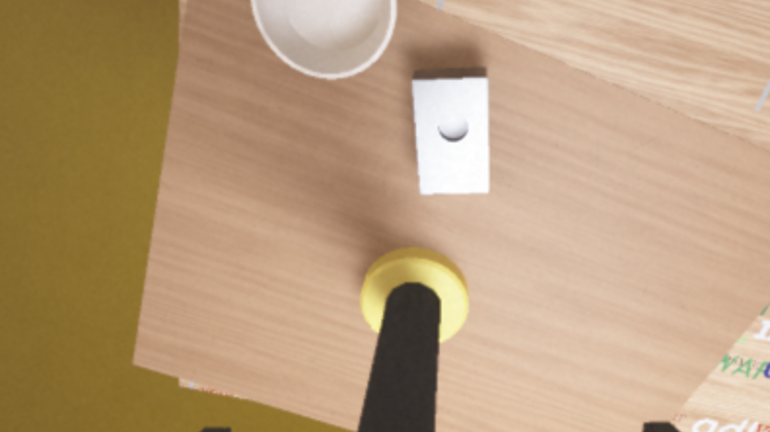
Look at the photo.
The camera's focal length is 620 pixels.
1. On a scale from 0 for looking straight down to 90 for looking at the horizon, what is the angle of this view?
approx. 28 degrees
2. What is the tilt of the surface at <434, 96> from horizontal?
approx. 0 degrees
